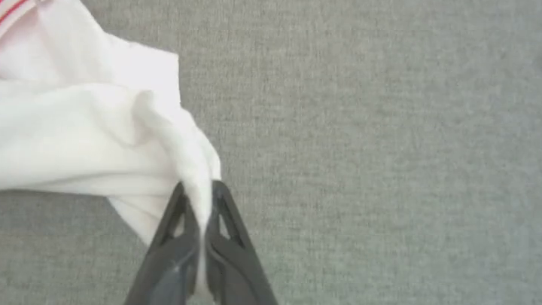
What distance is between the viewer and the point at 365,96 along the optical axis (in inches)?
6.24

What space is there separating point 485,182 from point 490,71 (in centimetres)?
4.9

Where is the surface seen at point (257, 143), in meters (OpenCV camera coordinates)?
(-0.005, -0.003, 0.145)

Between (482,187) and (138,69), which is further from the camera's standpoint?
(482,187)

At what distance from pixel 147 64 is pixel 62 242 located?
0.239 feet

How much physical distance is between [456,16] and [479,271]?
0.105 m

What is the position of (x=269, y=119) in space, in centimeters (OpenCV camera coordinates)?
(-0.1, -1.3, 14.9)

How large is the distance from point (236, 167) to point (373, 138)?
0.054 meters

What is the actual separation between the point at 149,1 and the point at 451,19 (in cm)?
13.0

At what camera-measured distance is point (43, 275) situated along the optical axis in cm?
12.0

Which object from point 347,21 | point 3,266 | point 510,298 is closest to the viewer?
point 3,266

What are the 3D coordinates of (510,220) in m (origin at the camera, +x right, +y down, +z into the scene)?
(0.085, 0.025, 0.153)

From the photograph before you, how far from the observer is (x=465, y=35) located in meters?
0.176

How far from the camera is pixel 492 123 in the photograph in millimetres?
165

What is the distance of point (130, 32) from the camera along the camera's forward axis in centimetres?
15.1

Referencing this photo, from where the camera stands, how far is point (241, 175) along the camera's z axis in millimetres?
140

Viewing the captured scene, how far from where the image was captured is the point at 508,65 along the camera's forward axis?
6.91 inches

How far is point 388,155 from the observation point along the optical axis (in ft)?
0.500

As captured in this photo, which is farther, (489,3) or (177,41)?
(489,3)

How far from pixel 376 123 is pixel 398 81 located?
21mm

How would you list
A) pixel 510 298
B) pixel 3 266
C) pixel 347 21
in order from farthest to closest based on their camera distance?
pixel 347 21 > pixel 510 298 > pixel 3 266

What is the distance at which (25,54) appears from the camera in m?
0.122

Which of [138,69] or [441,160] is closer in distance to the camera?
[138,69]
